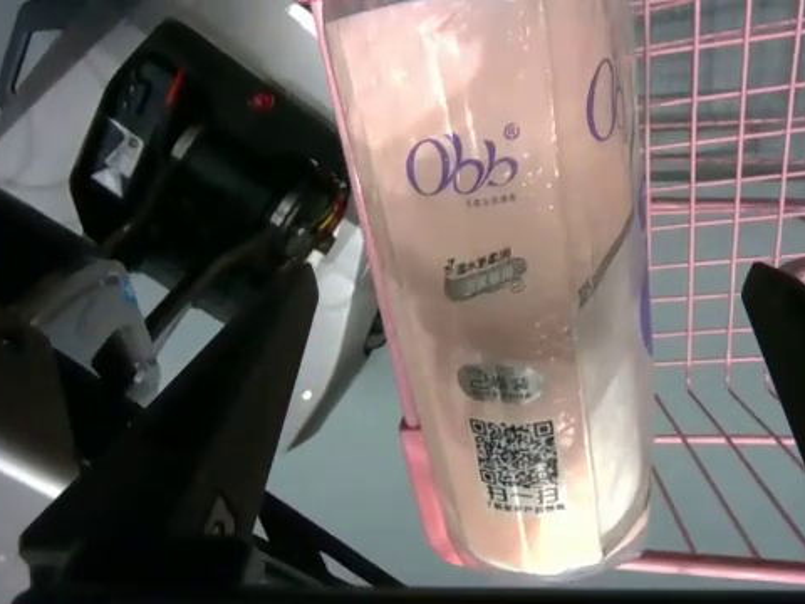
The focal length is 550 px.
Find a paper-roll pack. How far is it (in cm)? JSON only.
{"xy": [480, 86], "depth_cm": 13.2}
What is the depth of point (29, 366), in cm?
24.1
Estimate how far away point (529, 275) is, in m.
0.152
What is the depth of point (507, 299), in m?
0.155
